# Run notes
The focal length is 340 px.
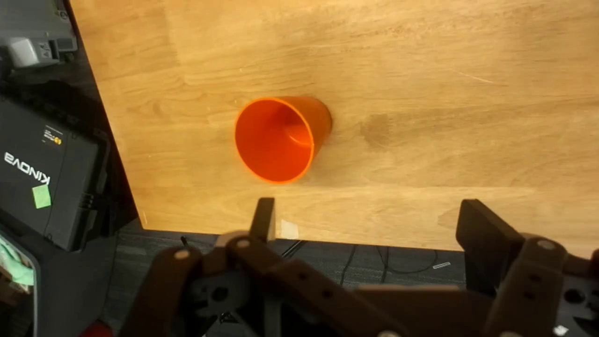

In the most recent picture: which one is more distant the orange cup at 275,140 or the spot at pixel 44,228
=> spot at pixel 44,228
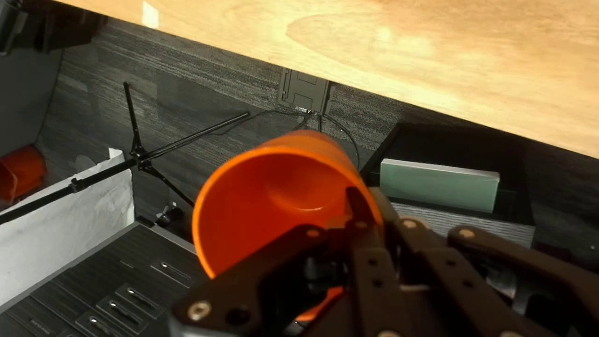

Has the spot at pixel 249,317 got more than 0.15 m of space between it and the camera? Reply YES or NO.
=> NO
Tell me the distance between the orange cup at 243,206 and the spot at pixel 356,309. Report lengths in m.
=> 0.120
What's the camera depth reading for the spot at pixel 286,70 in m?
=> 1.138
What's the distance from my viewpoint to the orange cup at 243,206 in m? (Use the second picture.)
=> 0.190
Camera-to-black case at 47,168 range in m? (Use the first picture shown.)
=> 1.222
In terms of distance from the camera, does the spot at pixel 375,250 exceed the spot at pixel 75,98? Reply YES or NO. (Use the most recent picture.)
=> NO
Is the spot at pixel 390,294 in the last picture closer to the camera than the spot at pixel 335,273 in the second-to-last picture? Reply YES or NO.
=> YES
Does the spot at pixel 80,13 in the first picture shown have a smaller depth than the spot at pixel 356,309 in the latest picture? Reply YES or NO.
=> NO
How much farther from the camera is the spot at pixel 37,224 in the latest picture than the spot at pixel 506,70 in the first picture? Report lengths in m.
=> 1.164
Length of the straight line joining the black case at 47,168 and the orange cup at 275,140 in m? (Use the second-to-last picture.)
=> 1.228
